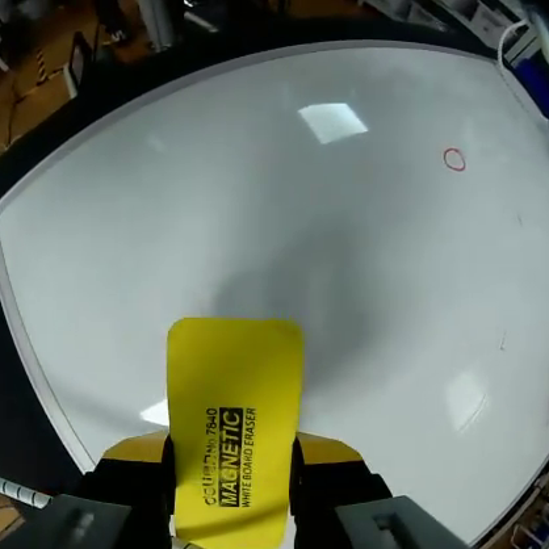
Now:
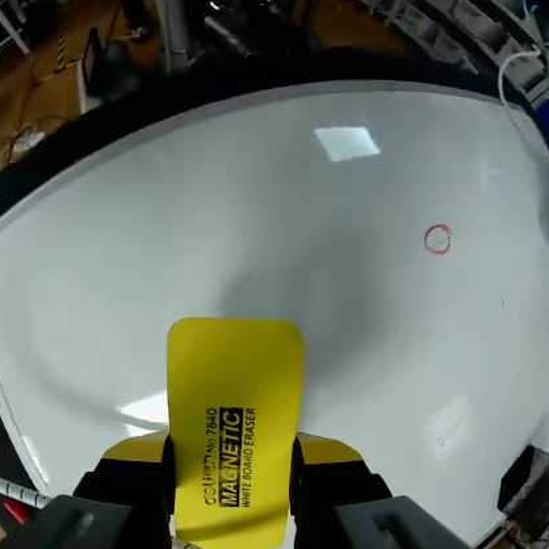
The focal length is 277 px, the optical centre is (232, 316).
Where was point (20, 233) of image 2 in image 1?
[54, 179]
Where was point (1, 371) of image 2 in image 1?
[33, 328]
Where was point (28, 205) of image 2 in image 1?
[61, 154]
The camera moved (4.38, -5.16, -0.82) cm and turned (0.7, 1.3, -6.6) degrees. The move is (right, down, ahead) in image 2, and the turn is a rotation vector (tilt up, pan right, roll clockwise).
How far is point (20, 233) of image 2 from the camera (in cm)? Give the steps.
Match in image 1: (54, 179)
Lens distortion: too large to triangulate
Depth ≈ 16.9 cm
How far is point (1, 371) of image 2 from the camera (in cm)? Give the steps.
Match in image 1: (33, 328)
Lens distortion: too large to triangulate
Depth ≈ 16.8 cm
